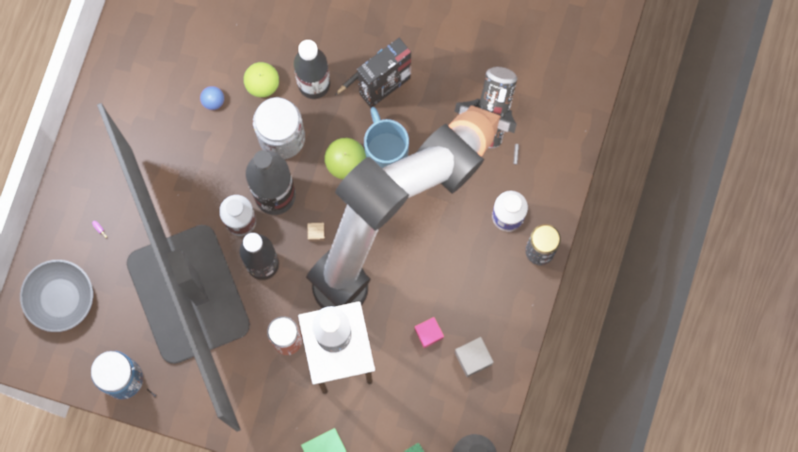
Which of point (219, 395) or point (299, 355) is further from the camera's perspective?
point (299, 355)

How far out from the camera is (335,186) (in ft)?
10.688

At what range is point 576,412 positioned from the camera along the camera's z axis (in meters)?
4.118

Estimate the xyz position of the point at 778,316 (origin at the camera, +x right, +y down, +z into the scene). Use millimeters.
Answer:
(885, 212, 4158)

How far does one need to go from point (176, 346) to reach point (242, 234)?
233mm

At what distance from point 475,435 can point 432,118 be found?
627 millimetres

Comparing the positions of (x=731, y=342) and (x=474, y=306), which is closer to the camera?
(x=474, y=306)

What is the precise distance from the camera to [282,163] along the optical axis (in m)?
3.058

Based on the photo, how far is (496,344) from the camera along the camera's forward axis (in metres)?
3.206

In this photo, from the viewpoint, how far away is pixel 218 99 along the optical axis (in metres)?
3.249

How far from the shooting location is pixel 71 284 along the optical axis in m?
3.221

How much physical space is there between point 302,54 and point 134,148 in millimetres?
411

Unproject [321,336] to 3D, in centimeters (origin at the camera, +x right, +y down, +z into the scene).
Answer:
(-12.1, 17.2, 278.0)

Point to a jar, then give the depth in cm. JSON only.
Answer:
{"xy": [117, 375], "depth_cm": 306.1}

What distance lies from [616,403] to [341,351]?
0.601 metres

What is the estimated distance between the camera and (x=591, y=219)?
4199 mm

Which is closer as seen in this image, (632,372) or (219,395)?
(219,395)

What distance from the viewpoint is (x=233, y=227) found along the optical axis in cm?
315.8
